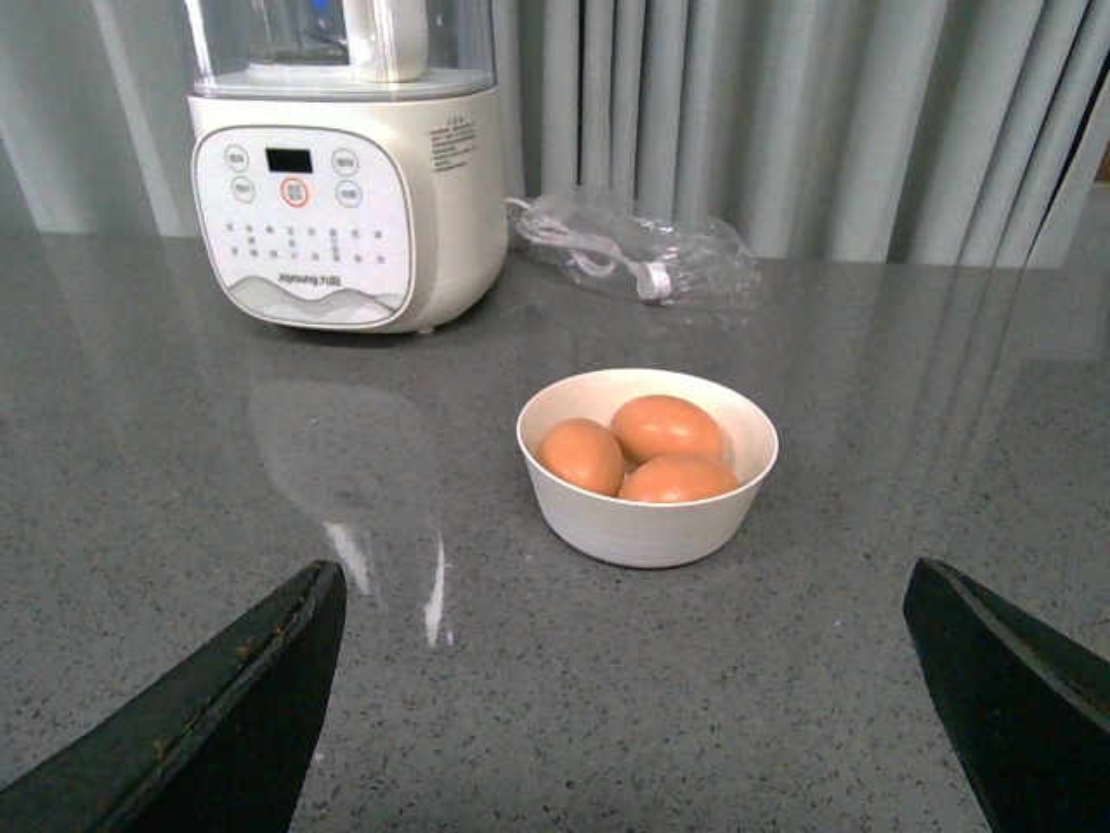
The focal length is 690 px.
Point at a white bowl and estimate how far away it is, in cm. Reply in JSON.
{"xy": [639, 535], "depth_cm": 28.2}
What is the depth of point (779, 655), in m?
0.261
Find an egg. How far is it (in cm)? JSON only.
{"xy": [666, 426], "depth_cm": 33.2}
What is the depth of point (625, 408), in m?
0.348
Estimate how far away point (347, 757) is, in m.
0.224
